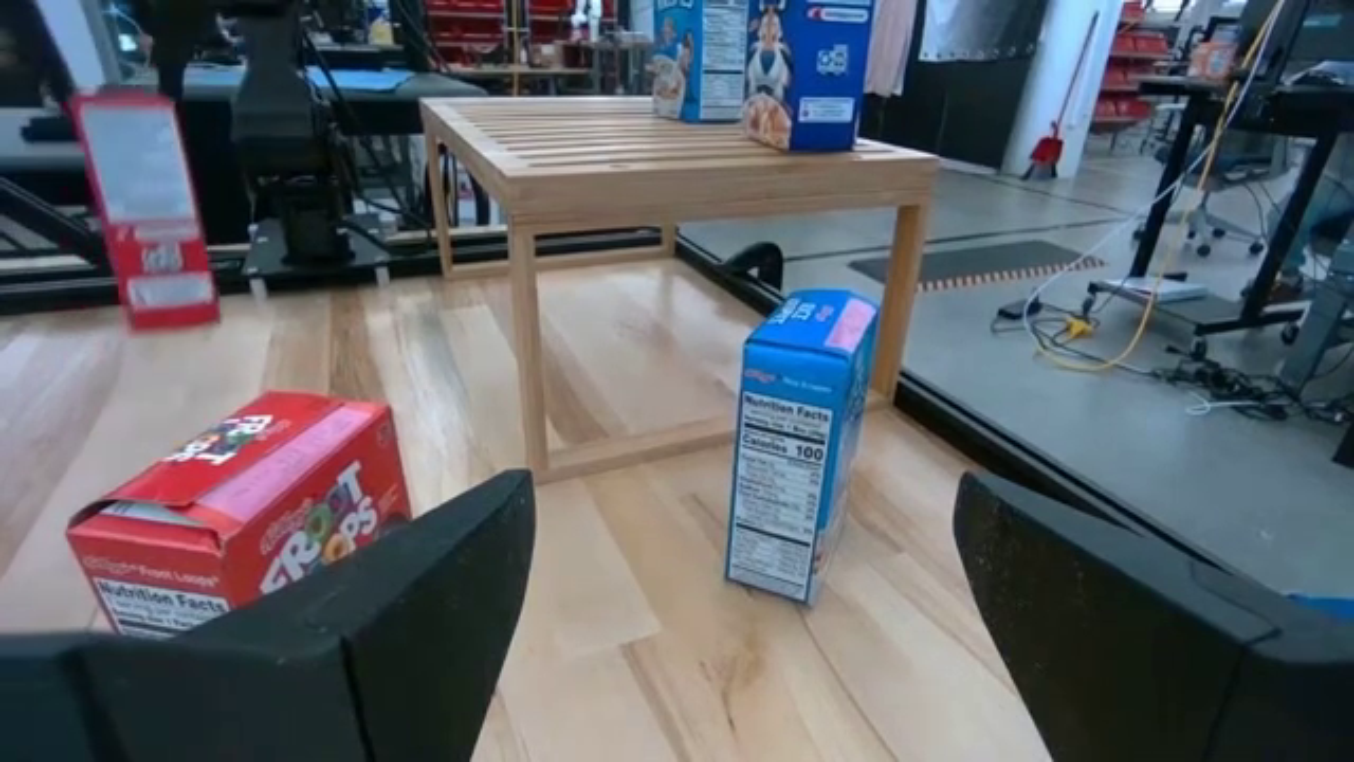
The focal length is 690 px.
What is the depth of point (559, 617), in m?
0.288
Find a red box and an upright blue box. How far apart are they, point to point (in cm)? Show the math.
Red box: at (233, 509), depth ≈ 16.2 cm
Upright blue box: at (804, 443), depth ≈ 27.1 cm
Offset in the image plane ≈ 15.5 cm
Depth offset = 27.1 - 16.2 = 10.9 cm
Distance = √(offset in the image plane² + depth offset²) = √(15.5² + 10.9²) = 18.9 cm
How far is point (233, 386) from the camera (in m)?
0.444
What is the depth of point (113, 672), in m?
0.041
